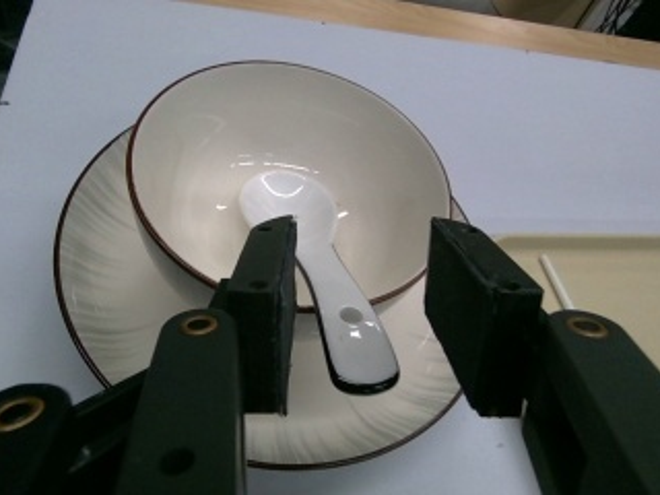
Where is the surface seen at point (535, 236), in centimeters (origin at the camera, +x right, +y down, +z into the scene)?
(11.6, -0.6, 25.7)

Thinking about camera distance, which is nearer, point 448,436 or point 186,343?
point 186,343

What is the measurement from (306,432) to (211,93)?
0.449 ft

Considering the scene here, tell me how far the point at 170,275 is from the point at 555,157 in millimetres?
300

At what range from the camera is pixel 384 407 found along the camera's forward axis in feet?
0.59

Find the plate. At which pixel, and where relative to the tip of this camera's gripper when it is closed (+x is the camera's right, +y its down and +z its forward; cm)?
(102,279), offset (-9.6, 1.0, 6.0)

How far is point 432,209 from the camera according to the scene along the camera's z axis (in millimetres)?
173

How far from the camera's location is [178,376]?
60 millimetres

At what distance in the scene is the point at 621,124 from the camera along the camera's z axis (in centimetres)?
38.6

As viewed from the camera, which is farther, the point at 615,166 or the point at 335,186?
the point at 615,166

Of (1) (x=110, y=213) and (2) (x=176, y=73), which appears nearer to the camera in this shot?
(1) (x=110, y=213)

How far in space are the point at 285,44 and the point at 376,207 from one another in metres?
0.19

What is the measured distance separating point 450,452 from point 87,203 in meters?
0.18

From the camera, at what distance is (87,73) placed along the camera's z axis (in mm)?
258

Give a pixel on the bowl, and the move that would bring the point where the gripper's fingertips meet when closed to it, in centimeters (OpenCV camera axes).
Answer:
(192, 174), offset (-6.4, -3.3, 7.5)

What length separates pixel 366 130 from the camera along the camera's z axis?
196 mm

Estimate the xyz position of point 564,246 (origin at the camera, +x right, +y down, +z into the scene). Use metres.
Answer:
(0.139, -0.001, 0.269)

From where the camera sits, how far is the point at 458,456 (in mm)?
189

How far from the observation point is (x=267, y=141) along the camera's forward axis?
7.90 inches
